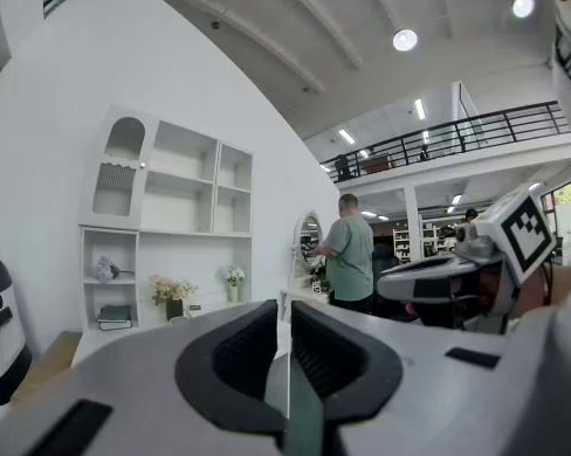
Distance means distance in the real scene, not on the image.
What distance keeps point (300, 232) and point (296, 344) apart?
187.8 centimetres

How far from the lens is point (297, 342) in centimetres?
10.0

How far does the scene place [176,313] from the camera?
88.3 centimetres

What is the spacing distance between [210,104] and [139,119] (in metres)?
0.77

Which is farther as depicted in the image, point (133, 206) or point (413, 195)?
point (413, 195)

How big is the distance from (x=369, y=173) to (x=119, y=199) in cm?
506.6

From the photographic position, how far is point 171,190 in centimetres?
106.8

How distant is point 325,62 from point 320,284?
4.75 meters

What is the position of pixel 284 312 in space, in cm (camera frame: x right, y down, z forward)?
(-0.6, 85.8, 170.5)

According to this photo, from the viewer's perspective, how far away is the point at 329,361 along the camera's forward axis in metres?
0.07

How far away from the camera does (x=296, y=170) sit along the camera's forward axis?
2086 millimetres

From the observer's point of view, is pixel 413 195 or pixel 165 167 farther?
pixel 413 195

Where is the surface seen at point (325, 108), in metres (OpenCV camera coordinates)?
(1.178, -3.453, 4.380)

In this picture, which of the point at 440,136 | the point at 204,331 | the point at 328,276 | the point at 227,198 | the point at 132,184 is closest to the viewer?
the point at 204,331

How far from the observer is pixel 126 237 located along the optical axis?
0.83m

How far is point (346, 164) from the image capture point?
5020mm

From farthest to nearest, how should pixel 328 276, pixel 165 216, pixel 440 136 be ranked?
pixel 440 136
pixel 328 276
pixel 165 216

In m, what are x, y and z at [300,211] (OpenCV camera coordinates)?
(0.173, -0.200, 2.071)

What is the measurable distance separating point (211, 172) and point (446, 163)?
4671 millimetres

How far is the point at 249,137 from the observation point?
1596 millimetres

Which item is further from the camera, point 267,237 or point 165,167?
point 267,237

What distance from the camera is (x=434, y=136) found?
3496mm

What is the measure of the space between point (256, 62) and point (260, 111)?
107.74 inches
